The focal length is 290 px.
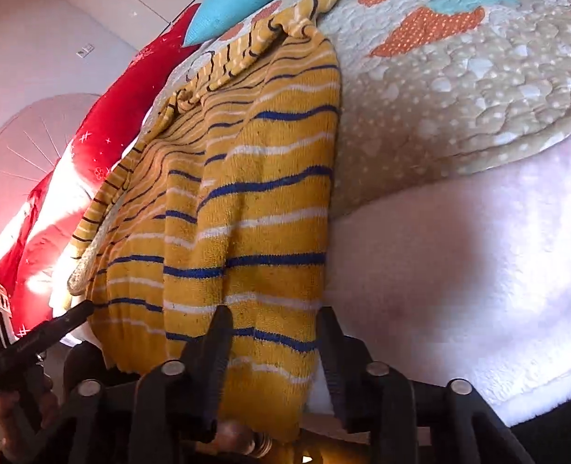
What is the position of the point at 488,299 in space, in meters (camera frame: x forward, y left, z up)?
(0.083, -0.074, -0.024)

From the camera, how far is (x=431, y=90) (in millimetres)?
127

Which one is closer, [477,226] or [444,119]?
[477,226]

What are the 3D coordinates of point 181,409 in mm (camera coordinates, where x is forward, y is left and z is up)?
(60, 27, -46)

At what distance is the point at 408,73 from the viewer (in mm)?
142

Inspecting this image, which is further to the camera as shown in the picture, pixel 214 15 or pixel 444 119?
pixel 214 15

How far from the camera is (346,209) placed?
137mm

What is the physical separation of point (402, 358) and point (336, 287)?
0.044 metres

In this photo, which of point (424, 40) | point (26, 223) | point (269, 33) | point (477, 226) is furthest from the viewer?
point (26, 223)

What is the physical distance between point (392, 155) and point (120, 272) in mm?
252

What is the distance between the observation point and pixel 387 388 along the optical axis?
0.065 metres

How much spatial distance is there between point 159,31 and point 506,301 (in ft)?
8.912

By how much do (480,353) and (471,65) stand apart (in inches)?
5.73

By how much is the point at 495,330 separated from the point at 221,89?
1.116ft

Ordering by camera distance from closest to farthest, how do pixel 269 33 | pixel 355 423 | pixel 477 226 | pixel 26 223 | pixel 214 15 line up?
pixel 355 423 → pixel 477 226 → pixel 269 33 → pixel 214 15 → pixel 26 223

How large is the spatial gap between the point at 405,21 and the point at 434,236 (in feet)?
0.608

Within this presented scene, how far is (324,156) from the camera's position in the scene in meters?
0.142

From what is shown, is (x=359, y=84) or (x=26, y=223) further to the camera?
(x=26, y=223)

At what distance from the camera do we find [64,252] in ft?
1.484

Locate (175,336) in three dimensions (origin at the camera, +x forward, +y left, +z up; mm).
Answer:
(155, 66, -63)

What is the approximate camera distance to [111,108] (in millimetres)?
685

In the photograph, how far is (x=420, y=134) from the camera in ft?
0.402

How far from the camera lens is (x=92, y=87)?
1.529 meters
